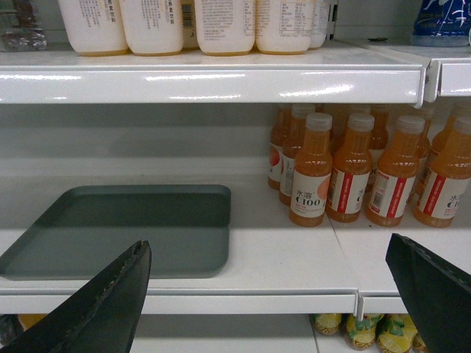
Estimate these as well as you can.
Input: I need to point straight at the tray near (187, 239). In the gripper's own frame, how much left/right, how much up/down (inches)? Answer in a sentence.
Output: The alignment correction needed for the tray near (187, 239) in the end effector's frame is 4.0 inches left and 10.3 inches down.
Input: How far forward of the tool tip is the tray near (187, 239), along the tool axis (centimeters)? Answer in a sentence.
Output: The along-axis distance from the fingertips to the tray near (187, 239) works out to 30.2 centimeters.
